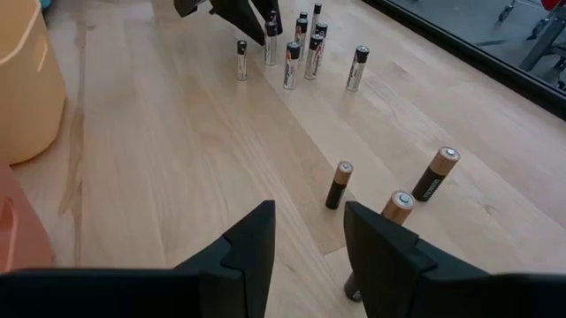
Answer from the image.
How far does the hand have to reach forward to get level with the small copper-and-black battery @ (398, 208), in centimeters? 4.4 centimeters
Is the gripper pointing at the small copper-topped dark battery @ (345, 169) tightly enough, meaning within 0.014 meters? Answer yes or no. no
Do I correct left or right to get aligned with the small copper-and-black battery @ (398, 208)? right
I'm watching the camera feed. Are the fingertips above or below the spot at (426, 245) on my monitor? above
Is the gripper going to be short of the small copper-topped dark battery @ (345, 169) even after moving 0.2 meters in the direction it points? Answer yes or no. no
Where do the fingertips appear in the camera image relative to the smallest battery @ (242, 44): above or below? below
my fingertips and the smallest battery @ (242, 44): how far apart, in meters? 0.234 meters
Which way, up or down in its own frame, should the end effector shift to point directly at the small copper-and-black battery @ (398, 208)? down
